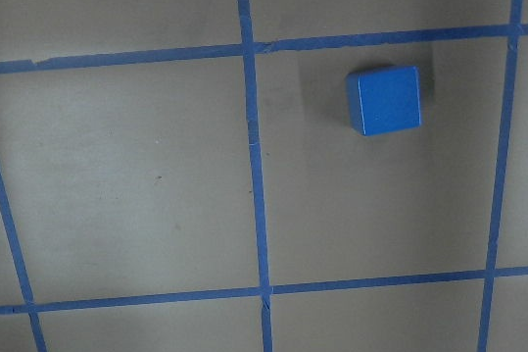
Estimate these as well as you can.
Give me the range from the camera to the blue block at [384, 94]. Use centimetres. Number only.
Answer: 36.7
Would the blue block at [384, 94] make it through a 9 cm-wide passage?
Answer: Yes
